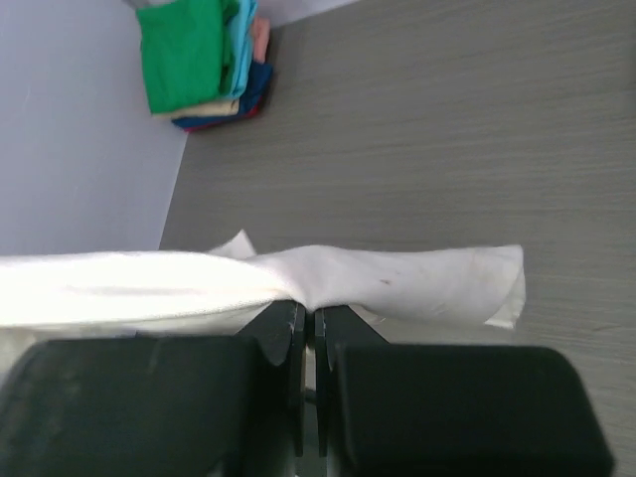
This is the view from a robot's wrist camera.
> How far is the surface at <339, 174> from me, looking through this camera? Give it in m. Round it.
0.64
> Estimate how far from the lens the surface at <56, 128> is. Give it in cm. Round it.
75
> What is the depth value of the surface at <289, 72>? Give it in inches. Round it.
30
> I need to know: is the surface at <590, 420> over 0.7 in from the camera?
yes
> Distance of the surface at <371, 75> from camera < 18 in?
no
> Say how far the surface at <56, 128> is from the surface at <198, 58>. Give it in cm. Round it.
31
